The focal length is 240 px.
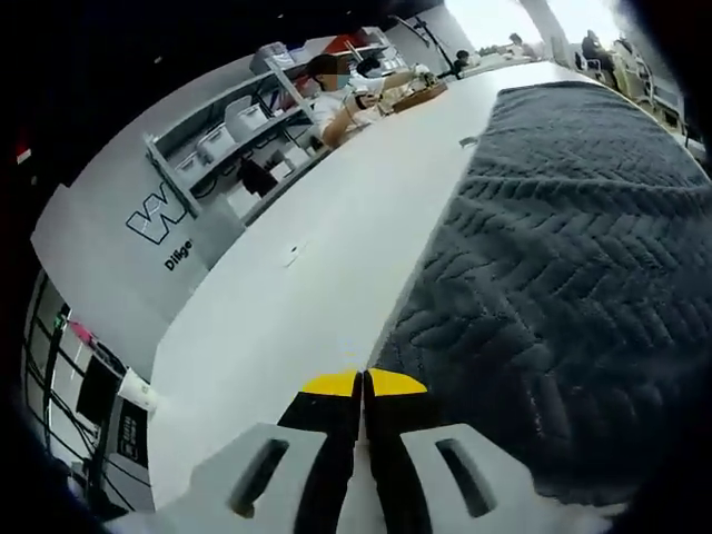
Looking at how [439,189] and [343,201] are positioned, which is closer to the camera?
[439,189]

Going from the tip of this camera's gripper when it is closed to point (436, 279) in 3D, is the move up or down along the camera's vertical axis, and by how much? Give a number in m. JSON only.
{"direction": "up", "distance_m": 0.042}

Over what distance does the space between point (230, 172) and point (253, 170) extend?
0.806 ft

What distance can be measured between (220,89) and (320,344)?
10.459 ft

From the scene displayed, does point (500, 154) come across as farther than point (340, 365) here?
Yes

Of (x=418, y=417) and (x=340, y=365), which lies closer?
(x=418, y=417)

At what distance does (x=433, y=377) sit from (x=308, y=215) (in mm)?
419

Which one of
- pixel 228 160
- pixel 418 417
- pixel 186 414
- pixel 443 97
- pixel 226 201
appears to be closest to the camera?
pixel 418 417

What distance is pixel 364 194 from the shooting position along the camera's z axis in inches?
14.07

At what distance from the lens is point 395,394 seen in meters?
0.083

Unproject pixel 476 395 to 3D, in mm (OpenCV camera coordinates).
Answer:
(52, 57, 84)

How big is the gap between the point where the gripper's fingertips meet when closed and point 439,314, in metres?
0.054

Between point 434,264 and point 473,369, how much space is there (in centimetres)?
8.3

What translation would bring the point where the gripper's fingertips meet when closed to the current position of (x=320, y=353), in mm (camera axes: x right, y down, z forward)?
(-26, 13, 40)

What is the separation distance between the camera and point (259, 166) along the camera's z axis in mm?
2139

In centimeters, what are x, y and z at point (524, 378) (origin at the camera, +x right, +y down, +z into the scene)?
(7.2, 4.8, 7.5)

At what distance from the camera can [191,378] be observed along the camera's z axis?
26.4cm

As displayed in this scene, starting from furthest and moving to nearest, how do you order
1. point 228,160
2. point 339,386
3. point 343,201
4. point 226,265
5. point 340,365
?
point 228,160 → point 226,265 → point 343,201 → point 340,365 → point 339,386

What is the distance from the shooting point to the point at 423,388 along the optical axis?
0.085m

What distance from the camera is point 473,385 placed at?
88 mm

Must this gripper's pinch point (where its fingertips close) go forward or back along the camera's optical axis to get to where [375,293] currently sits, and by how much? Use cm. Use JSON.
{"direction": "forward", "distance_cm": 5.4}

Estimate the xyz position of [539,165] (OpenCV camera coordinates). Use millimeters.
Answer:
(171, -98, 159)

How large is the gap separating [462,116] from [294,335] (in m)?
0.547

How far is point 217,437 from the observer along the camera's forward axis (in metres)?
0.148

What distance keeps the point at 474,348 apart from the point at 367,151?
2.137ft

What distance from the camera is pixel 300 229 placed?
0.421 m

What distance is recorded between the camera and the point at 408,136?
511 millimetres
